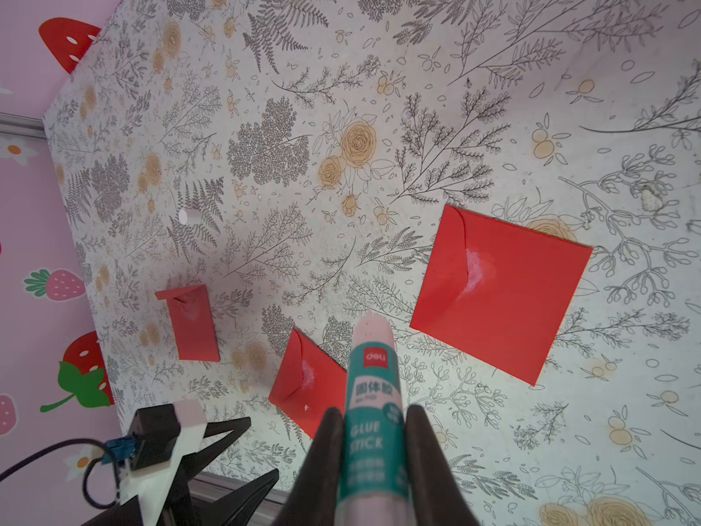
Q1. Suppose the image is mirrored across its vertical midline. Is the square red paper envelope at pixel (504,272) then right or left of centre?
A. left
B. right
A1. A. left

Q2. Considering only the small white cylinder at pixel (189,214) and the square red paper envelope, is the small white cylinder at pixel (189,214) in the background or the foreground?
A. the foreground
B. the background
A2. B. the background

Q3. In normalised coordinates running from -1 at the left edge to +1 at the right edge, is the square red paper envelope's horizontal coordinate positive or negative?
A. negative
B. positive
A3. B. positive

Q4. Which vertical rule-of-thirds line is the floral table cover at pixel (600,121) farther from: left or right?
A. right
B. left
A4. B. left

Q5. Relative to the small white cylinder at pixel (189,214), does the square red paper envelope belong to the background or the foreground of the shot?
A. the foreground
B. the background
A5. A. the foreground

